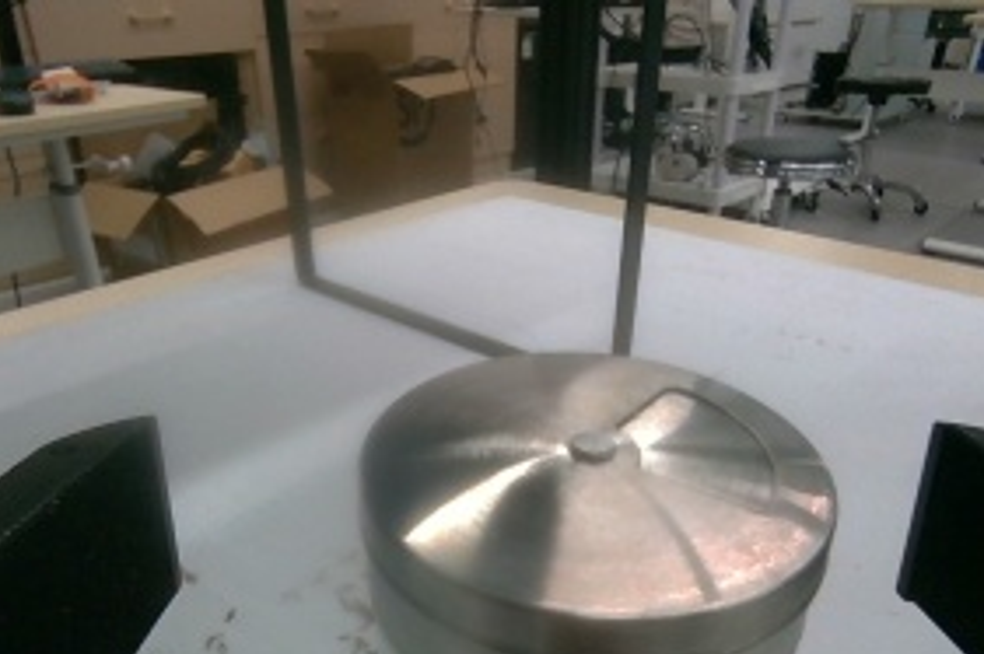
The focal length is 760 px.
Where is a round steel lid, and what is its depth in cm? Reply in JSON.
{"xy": [600, 498], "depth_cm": 7.4}
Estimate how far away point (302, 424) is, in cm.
28.4
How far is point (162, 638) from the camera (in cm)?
19.2
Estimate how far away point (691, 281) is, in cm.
41.2
